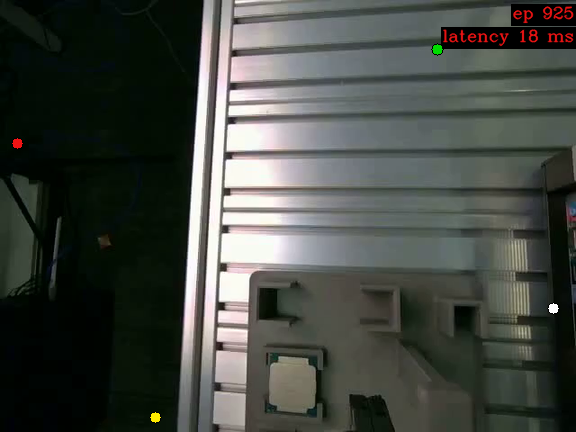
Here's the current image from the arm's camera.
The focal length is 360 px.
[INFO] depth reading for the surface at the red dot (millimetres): 1399
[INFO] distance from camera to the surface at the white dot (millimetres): 347
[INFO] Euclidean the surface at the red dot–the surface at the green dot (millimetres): 1618
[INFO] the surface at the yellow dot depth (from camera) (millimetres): 1273
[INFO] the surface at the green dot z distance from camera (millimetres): 362
